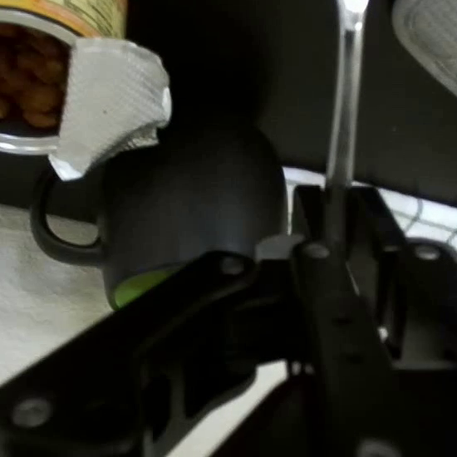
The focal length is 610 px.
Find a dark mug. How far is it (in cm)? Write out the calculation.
Position in the image: (195, 188)
Opposite edges: (43, 250), (283, 173)
Size in the image = sqrt((283 - 43)^2 + (250 - 173)^2) = 252 px
True size ≈ 13.2 cm
Depth = focal length * true size / size in the image = 610 * 13.2 / 252 = 32.0 cm
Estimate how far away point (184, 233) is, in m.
0.281
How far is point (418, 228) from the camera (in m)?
0.444
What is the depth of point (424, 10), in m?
0.290
